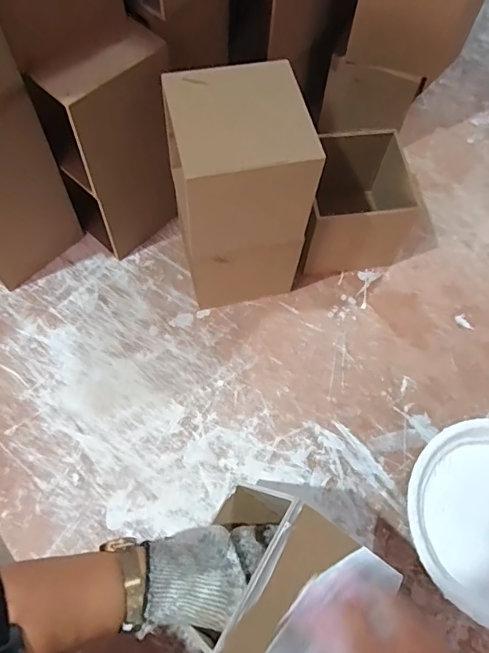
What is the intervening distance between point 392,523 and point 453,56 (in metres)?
0.676

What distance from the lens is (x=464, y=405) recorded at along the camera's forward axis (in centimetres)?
52.3

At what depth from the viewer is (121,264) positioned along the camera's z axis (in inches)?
22.71

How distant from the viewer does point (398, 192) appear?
56.4 cm

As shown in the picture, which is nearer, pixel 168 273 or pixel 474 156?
pixel 168 273

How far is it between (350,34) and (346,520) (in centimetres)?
52.5

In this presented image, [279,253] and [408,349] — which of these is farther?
[408,349]

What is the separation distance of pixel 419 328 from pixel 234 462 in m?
0.256

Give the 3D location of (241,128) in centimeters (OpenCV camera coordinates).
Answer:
(-0.2, -15.0, 37.0)

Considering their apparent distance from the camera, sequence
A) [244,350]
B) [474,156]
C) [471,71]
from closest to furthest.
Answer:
1. [244,350]
2. [474,156]
3. [471,71]

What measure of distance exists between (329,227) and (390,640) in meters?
0.359

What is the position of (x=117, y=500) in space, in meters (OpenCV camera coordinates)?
(-0.122, 0.167, 0.467)

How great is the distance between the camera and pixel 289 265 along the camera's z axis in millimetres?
513

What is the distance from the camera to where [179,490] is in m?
0.474

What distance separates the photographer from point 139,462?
483 mm

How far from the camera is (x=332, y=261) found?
22.42 inches

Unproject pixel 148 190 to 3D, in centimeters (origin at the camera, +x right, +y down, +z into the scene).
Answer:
(-10.4, -14.7, 52.9)

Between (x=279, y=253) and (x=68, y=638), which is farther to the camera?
(x=279, y=253)

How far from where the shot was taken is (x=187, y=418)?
0.502 m

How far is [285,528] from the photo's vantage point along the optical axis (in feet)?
1.081

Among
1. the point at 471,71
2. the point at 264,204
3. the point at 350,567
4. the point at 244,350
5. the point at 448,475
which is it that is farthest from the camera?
the point at 471,71

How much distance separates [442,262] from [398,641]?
0.442 metres

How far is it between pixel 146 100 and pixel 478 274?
0.428 m
